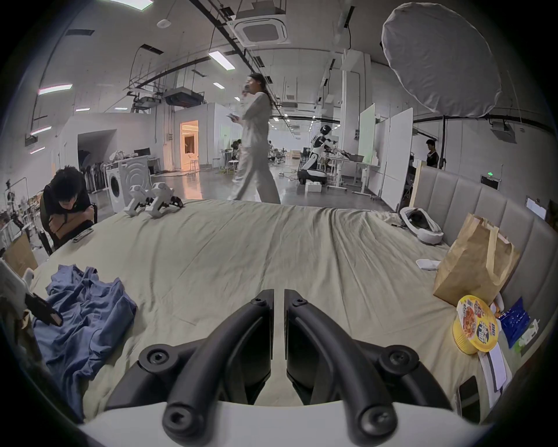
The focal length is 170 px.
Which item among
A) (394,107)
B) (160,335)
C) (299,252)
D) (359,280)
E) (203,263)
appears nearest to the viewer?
(160,335)

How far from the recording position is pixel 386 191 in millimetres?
2694

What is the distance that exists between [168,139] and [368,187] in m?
7.725

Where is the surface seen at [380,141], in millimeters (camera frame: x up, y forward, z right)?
(1815, 2912, 2238)

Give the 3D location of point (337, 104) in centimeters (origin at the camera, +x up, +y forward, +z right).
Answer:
(486.2, 530.2, 237.5)

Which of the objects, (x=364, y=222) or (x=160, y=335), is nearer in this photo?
(x=160, y=335)

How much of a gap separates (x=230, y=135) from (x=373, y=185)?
20.192 feet

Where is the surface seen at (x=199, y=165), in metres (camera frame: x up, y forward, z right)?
(2.518, 6.284, -3.419)

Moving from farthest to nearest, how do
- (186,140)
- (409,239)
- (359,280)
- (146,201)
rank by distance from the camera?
(186,140) → (146,201) → (409,239) → (359,280)

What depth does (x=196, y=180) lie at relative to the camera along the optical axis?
442.3 cm

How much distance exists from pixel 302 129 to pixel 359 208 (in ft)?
16.971

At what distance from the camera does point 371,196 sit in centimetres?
317.4

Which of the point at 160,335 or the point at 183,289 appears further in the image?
the point at 183,289

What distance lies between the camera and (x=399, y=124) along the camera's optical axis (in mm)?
2002

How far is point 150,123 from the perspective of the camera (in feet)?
15.413

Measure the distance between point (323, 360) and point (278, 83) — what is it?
8.280 meters

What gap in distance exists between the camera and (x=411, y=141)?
169.9cm

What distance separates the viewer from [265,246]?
1.759 feet

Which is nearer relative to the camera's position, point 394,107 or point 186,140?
point 394,107

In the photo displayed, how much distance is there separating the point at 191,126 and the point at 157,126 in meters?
1.569

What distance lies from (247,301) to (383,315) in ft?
1.009

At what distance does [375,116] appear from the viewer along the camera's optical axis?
295.0cm

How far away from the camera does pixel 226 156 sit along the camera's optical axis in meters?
5.875
